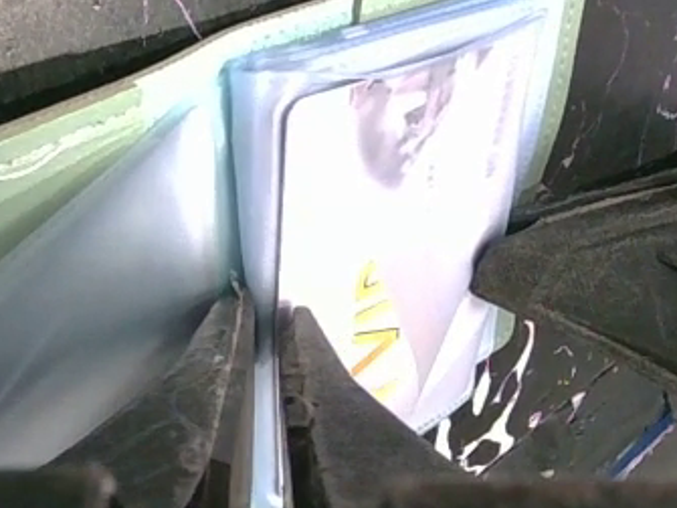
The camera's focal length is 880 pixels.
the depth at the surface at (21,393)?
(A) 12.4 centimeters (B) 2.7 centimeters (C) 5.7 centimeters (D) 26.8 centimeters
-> (A)
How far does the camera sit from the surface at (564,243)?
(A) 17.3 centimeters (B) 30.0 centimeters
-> (A)
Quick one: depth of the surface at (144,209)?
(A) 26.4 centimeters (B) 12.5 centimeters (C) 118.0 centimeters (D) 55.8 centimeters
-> (B)
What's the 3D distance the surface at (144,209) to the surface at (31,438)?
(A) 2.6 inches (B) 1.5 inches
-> (B)
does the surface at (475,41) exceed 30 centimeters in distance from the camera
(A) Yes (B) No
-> (B)
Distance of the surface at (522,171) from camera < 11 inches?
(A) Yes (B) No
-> (A)
